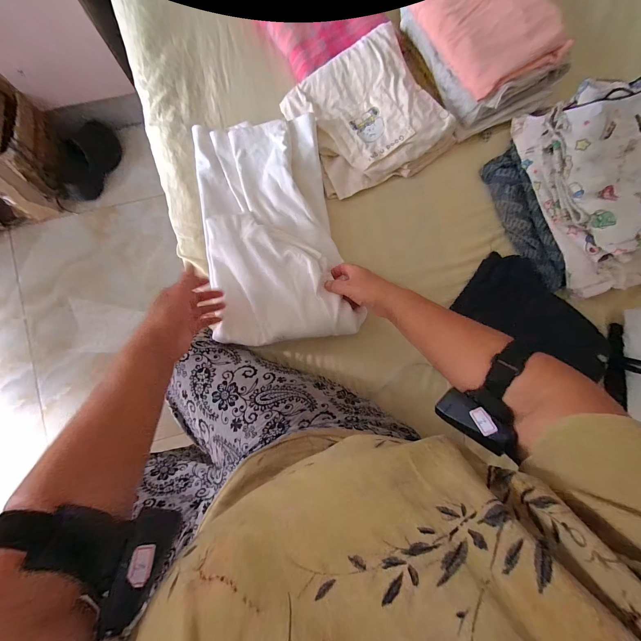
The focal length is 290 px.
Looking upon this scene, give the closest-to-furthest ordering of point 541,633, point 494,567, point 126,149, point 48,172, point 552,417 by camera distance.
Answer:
point 541,633 → point 494,567 → point 552,417 → point 48,172 → point 126,149

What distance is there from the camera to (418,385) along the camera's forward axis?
48.6 centimetres

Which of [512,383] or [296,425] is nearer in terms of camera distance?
[512,383]

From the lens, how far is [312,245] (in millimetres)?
507

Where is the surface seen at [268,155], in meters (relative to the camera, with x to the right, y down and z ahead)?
(-0.092, -0.293, 0.513)

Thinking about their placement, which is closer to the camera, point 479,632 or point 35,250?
point 479,632

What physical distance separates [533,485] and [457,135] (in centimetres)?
62.4

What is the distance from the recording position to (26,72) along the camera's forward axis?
77.9 cm

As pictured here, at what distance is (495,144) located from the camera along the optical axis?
57.1 centimetres

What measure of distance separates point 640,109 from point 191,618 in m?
0.83

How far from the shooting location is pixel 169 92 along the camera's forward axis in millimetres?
548

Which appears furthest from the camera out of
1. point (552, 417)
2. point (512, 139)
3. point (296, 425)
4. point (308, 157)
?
point (512, 139)

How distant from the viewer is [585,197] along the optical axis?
471mm

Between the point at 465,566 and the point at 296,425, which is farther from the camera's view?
the point at 296,425

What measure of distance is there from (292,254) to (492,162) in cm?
43.8

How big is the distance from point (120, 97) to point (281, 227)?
0.94m

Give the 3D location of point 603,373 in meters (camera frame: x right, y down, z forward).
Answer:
(0.508, 0.094, 0.520)

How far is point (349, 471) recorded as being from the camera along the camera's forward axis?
21.1 cm

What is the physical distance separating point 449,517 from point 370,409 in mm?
270

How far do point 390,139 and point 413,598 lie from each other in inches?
23.91

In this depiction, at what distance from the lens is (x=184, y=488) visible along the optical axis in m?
0.49

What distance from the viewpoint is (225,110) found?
560 mm

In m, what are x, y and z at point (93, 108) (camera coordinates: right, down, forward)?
(-0.724, -0.674, 0.920)
